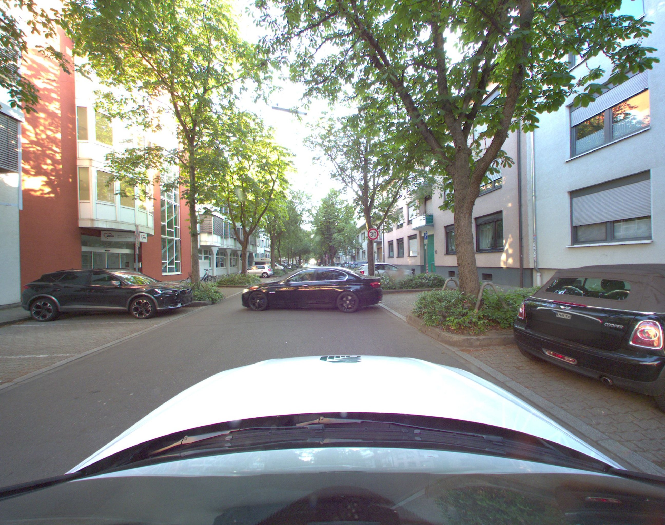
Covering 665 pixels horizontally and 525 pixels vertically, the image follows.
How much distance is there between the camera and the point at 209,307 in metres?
9.44

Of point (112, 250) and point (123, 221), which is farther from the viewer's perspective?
point (112, 250)

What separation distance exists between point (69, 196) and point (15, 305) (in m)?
5.15

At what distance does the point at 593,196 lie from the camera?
810cm

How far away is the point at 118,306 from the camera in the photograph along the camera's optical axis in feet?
24.5

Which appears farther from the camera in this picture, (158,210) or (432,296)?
(158,210)

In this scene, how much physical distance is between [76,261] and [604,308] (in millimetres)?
17551

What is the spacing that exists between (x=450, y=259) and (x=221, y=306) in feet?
45.2

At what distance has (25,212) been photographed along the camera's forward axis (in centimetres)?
964

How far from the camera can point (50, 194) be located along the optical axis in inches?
416

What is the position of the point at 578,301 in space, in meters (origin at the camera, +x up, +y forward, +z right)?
(-0.47, 2.96, 2.87)

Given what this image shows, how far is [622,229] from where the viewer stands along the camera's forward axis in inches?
292

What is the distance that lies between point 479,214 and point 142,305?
50.2ft

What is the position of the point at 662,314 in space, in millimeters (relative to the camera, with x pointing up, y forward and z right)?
(-510, 2409, 3150)

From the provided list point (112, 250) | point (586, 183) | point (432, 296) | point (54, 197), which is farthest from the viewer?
point (112, 250)

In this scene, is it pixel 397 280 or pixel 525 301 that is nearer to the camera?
pixel 525 301

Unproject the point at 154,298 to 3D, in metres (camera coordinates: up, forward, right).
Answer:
(-1.12, 7.60, -5.59)

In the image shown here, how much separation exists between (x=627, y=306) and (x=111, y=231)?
60.8 ft

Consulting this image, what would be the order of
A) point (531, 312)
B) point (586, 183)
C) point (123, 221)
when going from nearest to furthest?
point (531, 312) < point (586, 183) < point (123, 221)

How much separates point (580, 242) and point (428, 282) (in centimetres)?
583

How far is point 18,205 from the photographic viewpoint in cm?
811

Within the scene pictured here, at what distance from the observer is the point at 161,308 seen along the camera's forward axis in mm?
7721

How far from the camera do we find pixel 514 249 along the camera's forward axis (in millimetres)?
11179
